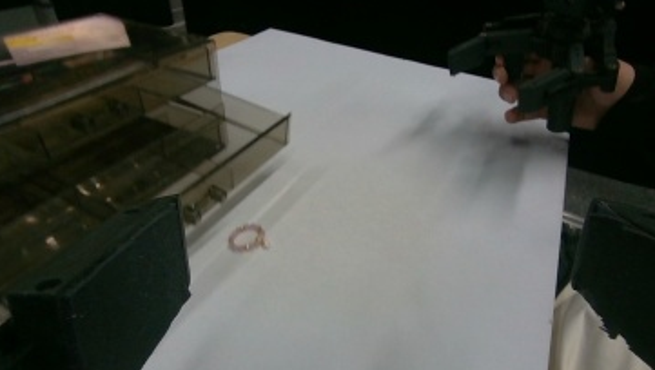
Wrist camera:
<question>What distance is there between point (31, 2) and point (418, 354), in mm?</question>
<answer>1866mm</answer>
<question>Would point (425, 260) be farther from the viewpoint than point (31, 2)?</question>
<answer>No</answer>
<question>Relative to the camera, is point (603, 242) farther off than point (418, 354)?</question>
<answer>No</answer>
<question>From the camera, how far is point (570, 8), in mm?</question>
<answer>326mm</answer>
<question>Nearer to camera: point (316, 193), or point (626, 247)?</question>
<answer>Point (626, 247)</answer>
